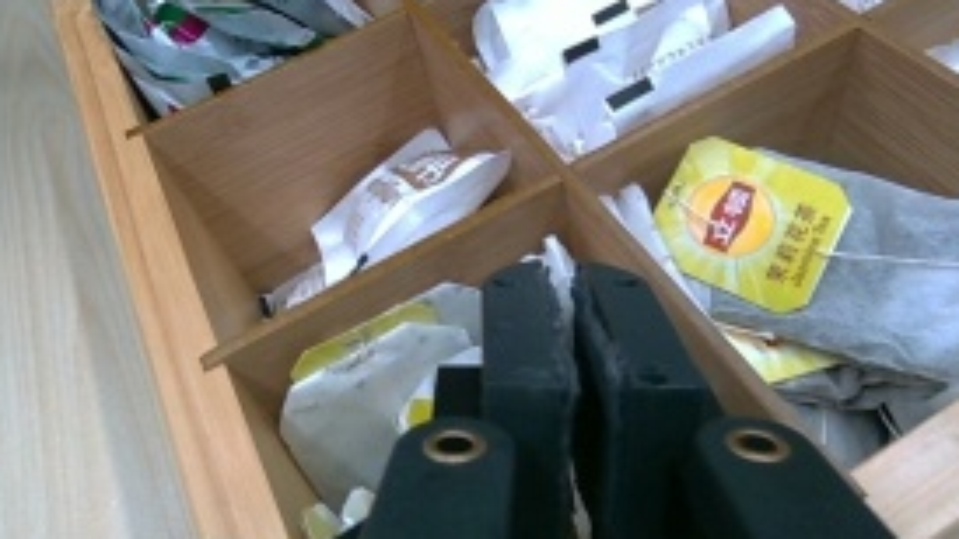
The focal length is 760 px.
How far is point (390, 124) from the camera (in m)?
0.197
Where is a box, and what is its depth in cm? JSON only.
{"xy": [222, 176], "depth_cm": 18.5}
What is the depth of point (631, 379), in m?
0.076
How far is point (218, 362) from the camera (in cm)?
12.7
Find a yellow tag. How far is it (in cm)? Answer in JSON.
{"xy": [754, 215], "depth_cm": 14.1}
